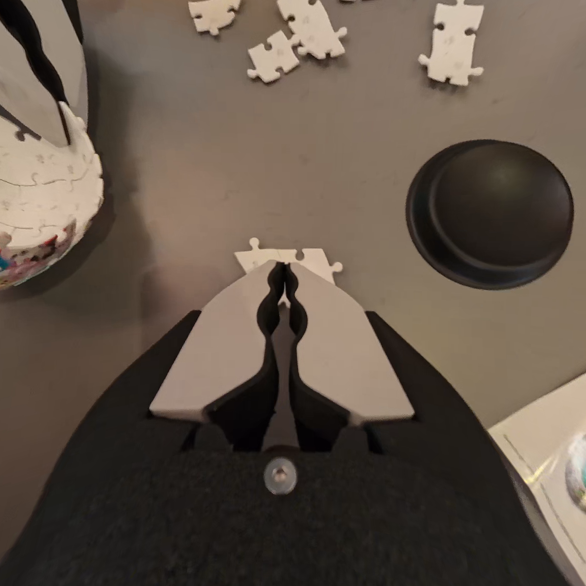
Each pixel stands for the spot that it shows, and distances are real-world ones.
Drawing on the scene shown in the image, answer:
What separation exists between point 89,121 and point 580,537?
37.3 cm

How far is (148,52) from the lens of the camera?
0.18 metres

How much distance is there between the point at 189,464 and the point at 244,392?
0.065 ft

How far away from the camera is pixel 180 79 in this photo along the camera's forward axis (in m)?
0.18

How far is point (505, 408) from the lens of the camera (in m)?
0.15

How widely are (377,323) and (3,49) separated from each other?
8.29 inches

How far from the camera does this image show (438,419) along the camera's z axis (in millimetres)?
64

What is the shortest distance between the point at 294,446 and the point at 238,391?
107mm

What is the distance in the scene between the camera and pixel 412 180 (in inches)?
6.59

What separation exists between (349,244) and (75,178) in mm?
170

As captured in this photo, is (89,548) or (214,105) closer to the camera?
(89,548)

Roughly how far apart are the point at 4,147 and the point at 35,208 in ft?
0.12

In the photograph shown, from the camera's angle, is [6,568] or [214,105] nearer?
[6,568]

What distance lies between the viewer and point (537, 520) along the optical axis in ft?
0.48

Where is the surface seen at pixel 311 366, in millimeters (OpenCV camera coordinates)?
(5, 20, 75)

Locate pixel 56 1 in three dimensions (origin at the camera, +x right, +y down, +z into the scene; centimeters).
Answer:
(-12.8, -15.8, 13.9)

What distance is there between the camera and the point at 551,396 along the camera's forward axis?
152 mm

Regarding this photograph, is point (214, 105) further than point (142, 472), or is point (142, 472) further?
point (214, 105)

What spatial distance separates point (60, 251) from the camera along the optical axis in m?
0.13

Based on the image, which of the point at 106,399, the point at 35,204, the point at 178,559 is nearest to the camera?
the point at 178,559

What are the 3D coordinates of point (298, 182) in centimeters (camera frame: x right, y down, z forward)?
(0.3, -7.1, 17.1)

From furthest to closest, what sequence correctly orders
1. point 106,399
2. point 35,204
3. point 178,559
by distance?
point 35,204
point 106,399
point 178,559

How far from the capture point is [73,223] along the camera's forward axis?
0.13 metres
